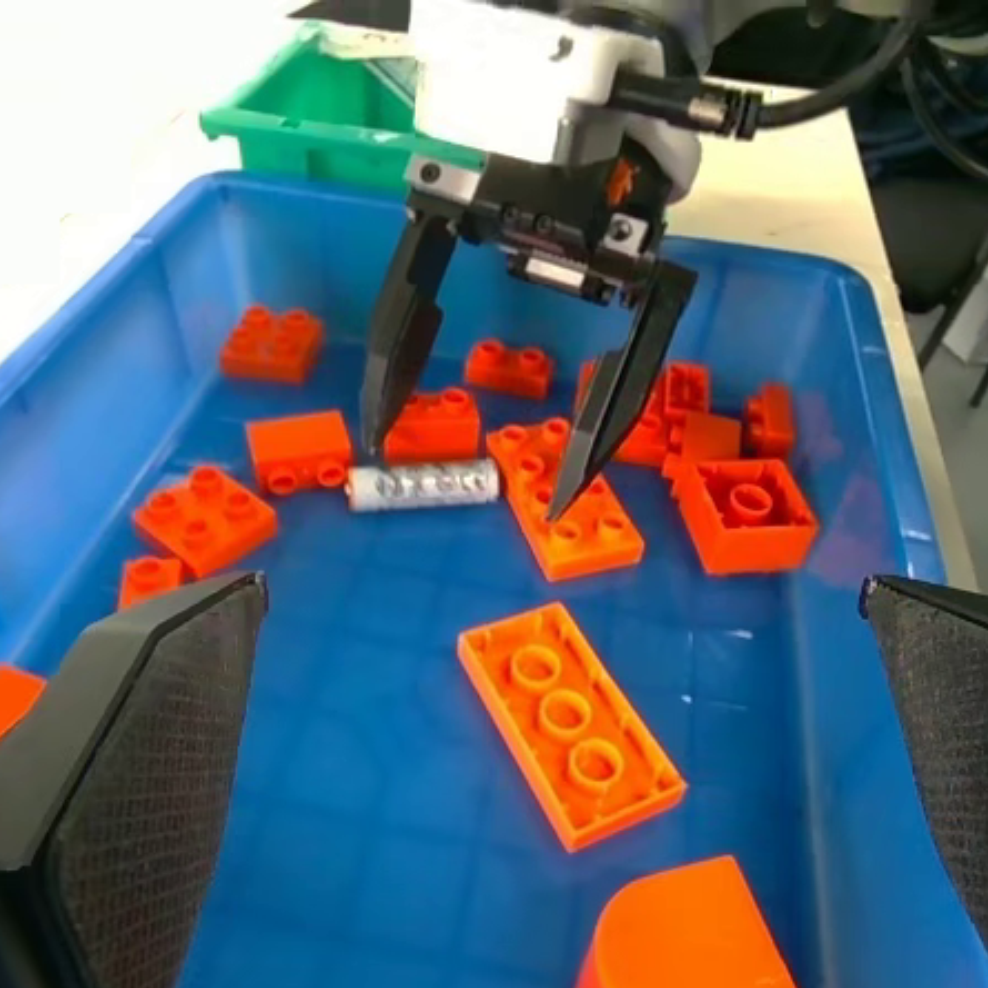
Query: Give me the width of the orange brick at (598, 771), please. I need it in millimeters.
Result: 30 millimeters
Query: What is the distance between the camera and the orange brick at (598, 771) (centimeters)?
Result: 20.4 centimeters
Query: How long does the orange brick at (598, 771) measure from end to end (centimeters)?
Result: 5.8 centimeters
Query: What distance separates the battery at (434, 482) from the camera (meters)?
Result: 0.263 meters
